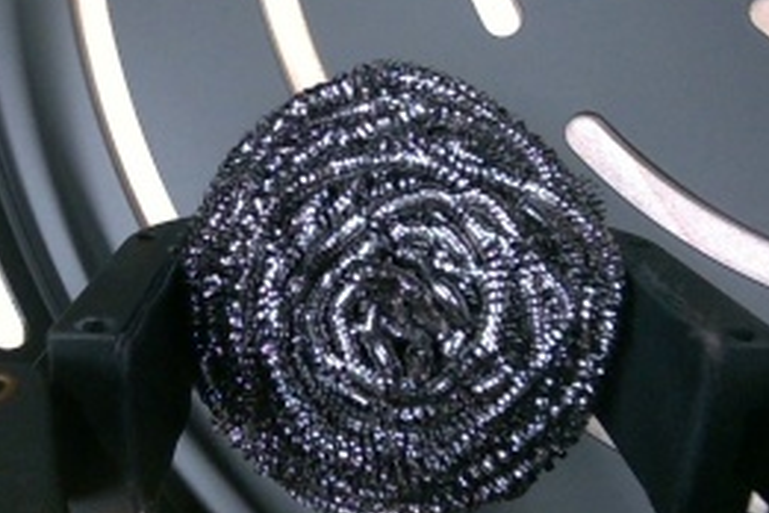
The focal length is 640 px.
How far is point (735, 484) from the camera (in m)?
0.065
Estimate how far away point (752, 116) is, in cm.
12.1
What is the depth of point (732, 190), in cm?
12.2
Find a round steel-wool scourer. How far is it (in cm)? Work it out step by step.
Pixel: (405, 272)
Edge pixels: (241, 145), (553, 458)
Span in the image = √((553 − 241)² + (458 − 145)²) = 442 px
Physical span ≈ 4.7 cm
Distance from the camera = focal length × physical span ÷ span in the image = 640 × 4.7 ÷ 442 = 6.8 cm
